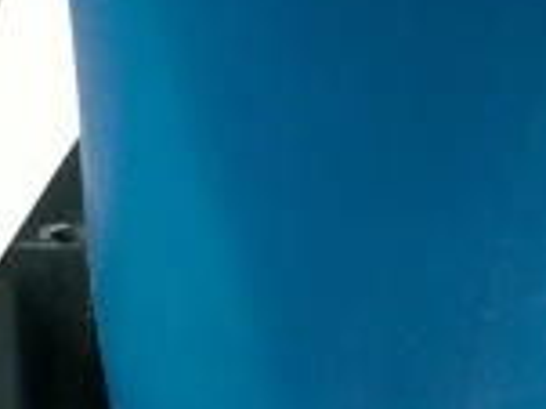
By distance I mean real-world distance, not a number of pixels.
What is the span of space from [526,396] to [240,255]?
2.5cm

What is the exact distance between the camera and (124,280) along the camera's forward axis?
0.07 meters

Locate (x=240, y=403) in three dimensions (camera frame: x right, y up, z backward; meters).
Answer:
(-0.003, -0.016, -0.065)

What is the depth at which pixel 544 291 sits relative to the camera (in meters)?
0.06

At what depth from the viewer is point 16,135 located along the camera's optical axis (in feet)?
0.92

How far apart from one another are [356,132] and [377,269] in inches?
0.44

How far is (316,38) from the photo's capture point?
0.146 ft

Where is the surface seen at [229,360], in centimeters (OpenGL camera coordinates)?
(-0.3, -1.2, -6.3)

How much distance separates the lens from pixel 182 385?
0.07m

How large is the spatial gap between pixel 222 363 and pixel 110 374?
1.8 centimetres

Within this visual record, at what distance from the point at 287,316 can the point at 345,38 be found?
0.075 ft

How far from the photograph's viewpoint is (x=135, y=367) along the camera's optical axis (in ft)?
0.23

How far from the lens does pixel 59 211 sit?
0.10 metres

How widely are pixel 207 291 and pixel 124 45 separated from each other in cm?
2.0

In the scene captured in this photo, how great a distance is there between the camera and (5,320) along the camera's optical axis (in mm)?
73

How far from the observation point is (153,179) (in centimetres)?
5.6

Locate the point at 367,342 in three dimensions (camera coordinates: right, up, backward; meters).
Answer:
(0.007, -0.010, -0.058)
